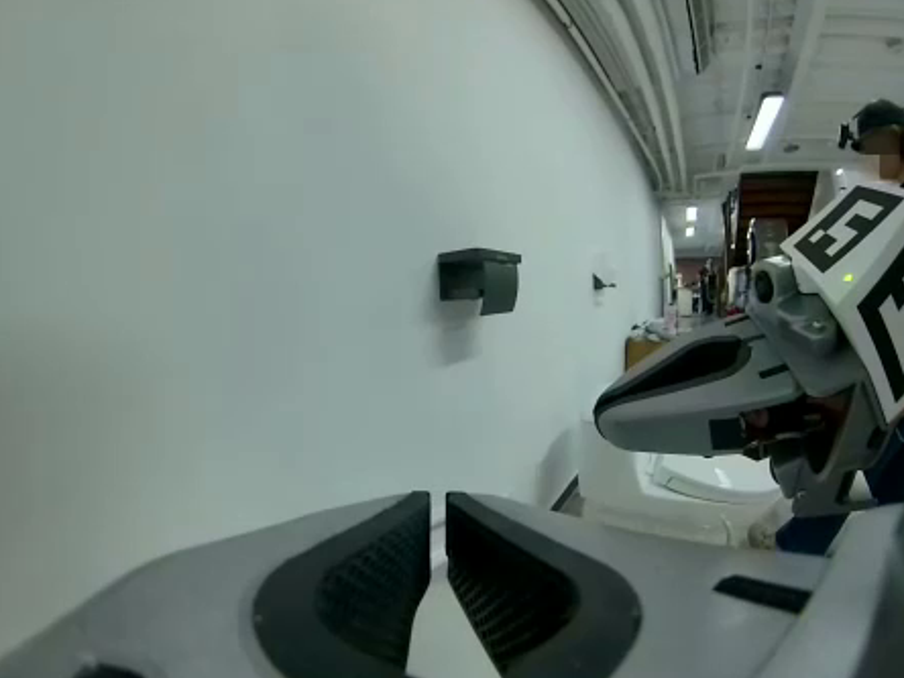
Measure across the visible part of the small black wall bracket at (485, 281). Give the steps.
Physical size ≈ 16.9 cm
Opposite edges: (438, 281), (518, 281)
Size in the image = 518 − 438 = 80 px
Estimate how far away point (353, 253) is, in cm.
48.8
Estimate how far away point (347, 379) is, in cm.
49.7
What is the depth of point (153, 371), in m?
0.299
